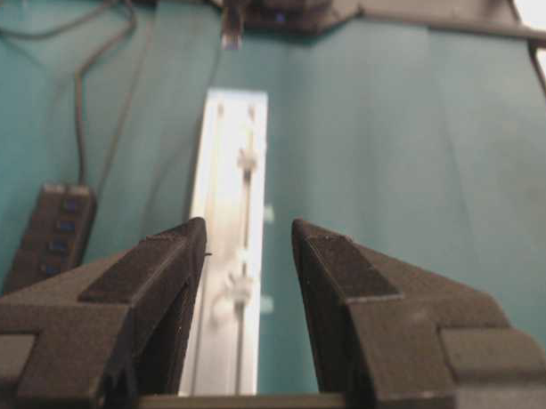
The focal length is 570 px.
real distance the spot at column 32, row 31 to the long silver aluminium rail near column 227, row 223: 35.8 centimeters
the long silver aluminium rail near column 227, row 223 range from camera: 48.1 centimeters
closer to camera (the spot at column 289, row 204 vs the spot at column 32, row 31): the spot at column 289, row 204
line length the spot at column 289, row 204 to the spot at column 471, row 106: 26.2 centimeters
